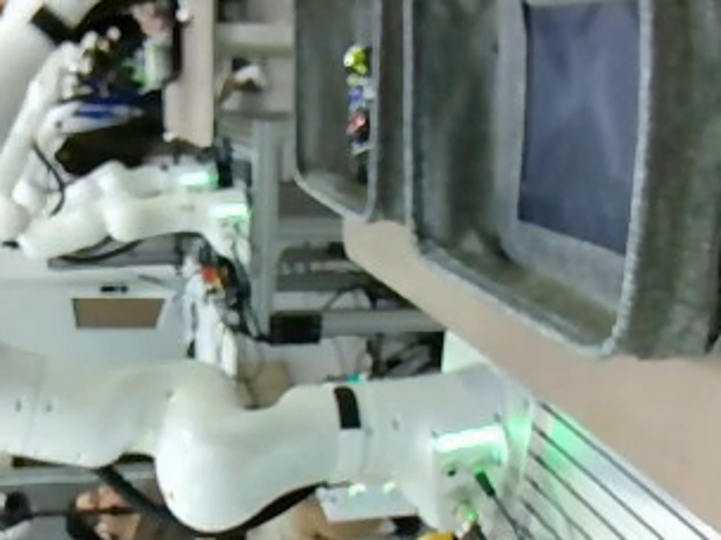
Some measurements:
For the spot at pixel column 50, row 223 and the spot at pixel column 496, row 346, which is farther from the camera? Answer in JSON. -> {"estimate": "spot at pixel column 50, row 223"}
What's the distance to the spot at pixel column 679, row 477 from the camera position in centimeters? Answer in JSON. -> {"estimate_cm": 46.6}
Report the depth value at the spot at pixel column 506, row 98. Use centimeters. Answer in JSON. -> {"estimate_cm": 63.9}
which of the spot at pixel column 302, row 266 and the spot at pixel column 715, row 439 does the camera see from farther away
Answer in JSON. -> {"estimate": "spot at pixel column 302, row 266"}
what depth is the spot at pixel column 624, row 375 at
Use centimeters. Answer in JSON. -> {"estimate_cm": 52.4}
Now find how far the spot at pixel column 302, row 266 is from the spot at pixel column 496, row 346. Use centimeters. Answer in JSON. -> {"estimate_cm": 207.2}
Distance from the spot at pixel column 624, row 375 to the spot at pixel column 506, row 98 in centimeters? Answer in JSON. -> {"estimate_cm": 23.0}
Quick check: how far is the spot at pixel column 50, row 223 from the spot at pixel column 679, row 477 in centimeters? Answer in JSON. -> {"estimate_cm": 218.6}
